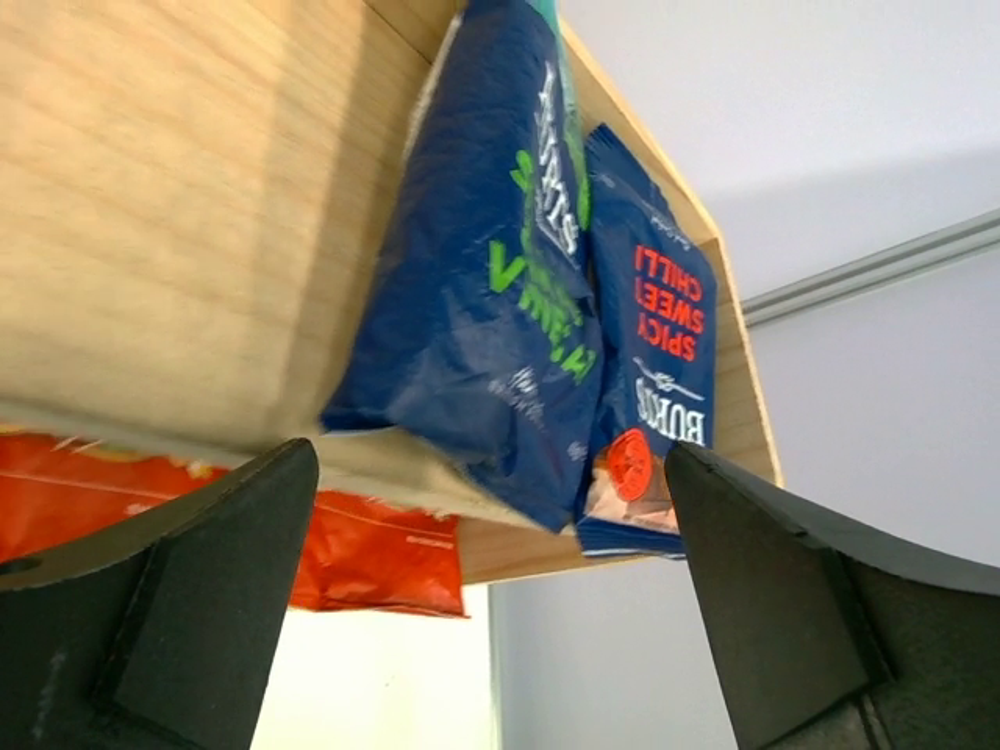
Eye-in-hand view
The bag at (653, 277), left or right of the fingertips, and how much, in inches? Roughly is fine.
right: 3 inches
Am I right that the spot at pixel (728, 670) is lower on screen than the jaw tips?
yes
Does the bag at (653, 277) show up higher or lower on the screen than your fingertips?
higher
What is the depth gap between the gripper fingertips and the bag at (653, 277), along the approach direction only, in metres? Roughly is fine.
0.15 metres
